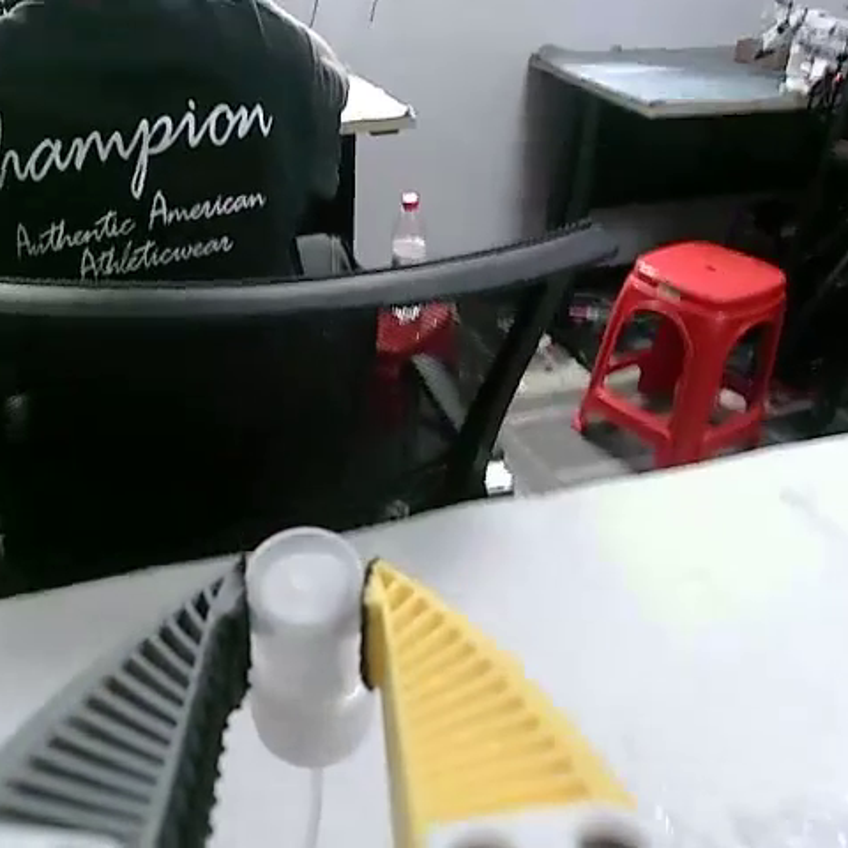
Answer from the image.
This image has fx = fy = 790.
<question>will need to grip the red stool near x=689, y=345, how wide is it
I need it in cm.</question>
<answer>I'd estimate 39.0 centimetres.</answer>
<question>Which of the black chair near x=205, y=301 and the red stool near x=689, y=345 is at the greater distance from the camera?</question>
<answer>The red stool is further.</answer>
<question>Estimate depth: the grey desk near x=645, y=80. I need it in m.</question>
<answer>Somewhere near 1.857 metres.</answer>
